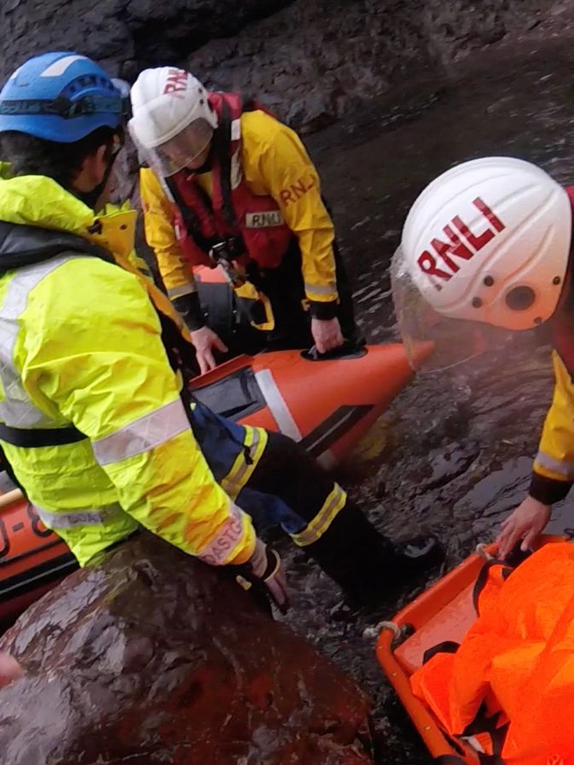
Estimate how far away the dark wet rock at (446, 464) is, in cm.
456.2
